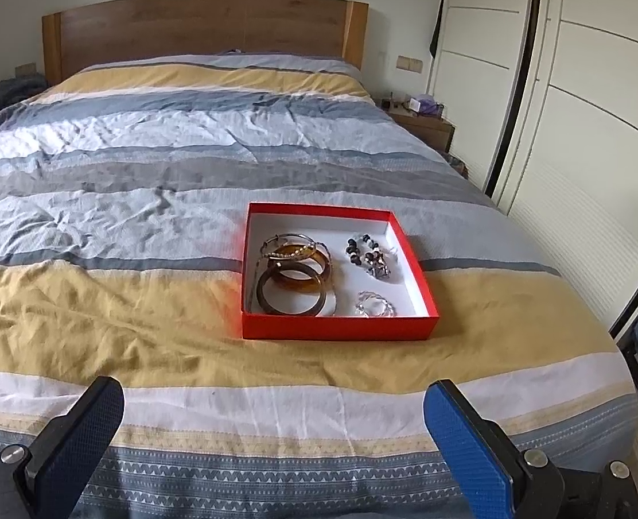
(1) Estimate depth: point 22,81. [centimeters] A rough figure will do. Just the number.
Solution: 131
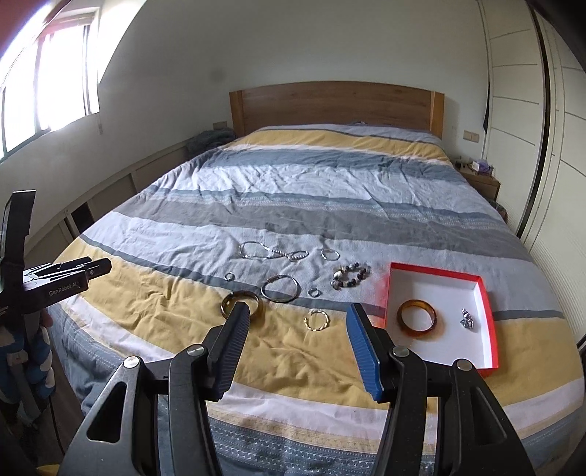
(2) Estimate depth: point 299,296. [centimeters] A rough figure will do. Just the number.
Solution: 41
